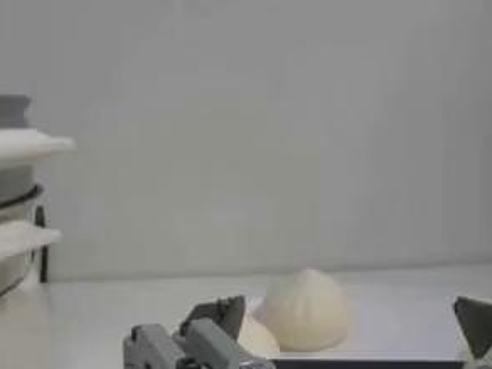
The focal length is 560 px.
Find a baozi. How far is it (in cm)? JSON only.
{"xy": [304, 309], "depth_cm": 45.1}
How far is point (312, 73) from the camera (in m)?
0.632
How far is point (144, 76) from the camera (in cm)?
63.2
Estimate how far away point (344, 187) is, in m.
0.661
